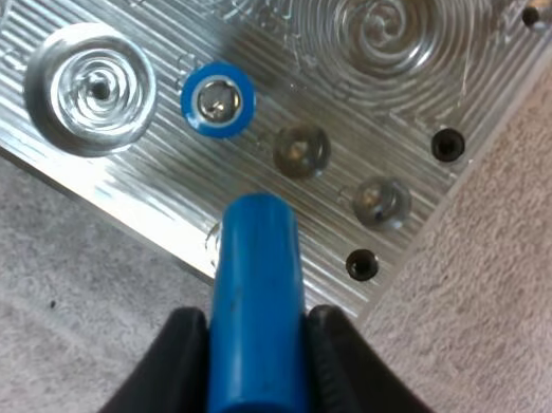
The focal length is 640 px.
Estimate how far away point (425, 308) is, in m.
0.269
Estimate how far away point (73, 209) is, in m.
0.262
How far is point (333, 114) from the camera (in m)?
0.201
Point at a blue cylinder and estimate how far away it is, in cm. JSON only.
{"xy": [257, 364], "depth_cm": 9.0}
